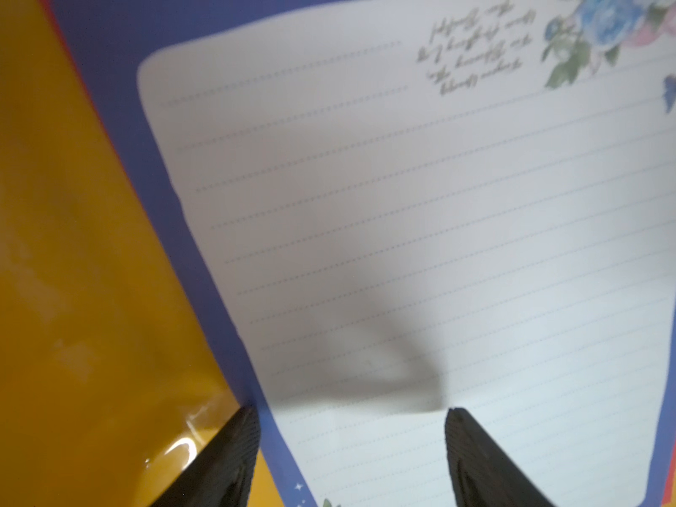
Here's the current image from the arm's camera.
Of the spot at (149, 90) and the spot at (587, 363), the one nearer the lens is the spot at (149, 90).
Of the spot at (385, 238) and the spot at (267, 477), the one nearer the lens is the spot at (385, 238).
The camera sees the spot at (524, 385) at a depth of 102 millimeters.
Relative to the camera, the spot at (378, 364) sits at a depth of 93 millimeters.
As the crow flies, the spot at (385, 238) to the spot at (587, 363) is 93 millimeters.
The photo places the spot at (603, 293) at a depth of 93 millimeters.
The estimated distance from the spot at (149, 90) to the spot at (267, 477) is 117 millimeters.
